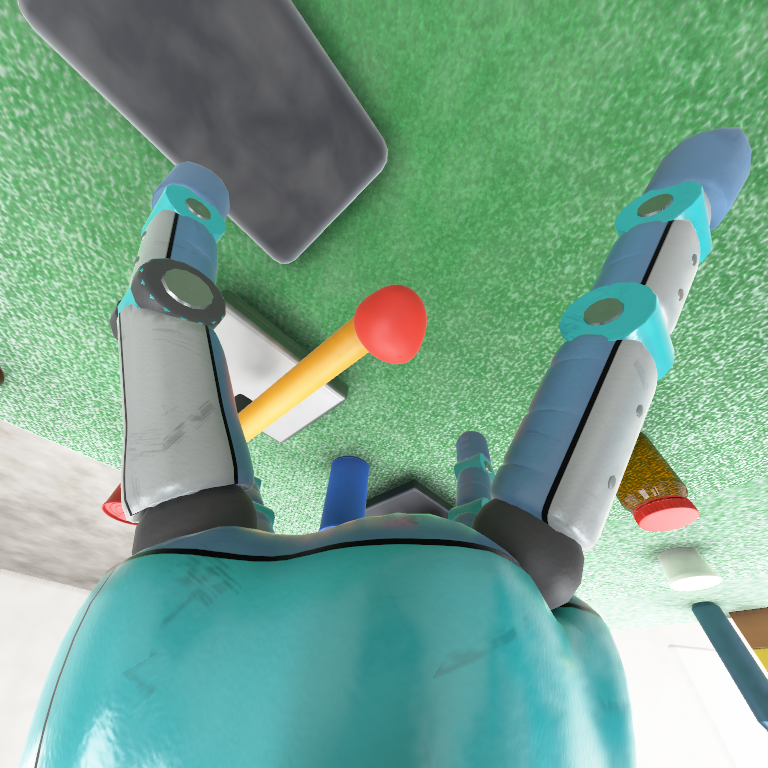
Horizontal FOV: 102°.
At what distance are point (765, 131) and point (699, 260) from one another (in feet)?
1.103

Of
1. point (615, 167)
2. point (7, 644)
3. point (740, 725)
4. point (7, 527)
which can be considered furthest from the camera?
point (7, 644)

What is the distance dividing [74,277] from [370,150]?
0.347 metres

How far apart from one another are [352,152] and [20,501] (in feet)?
11.399

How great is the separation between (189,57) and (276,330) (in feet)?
0.684

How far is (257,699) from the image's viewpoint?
26mm

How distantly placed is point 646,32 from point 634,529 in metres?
0.788

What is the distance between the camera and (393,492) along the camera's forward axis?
55.4cm

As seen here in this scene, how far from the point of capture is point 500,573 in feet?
0.103

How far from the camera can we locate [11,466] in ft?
6.451

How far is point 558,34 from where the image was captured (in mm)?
212

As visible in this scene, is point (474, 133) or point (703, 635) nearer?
point (474, 133)

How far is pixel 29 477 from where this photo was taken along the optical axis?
204.5 centimetres

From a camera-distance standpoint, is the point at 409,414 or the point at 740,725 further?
the point at 740,725

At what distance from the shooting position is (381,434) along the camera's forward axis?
0.488 metres

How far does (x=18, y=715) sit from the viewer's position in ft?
9.550

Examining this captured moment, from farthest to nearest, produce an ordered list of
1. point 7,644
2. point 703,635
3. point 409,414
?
point 7,644, point 703,635, point 409,414

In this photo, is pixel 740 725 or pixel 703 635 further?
pixel 703 635

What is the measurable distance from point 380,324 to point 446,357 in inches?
9.23

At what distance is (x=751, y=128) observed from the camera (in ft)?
0.784

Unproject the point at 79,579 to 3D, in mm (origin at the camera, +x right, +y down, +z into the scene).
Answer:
(-3310, 2125, 3382)

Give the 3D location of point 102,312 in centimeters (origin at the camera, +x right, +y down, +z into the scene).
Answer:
(-33.0, -8.4, 36.5)

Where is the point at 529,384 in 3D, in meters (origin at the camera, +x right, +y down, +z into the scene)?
(0.192, 0.001, 0.412)
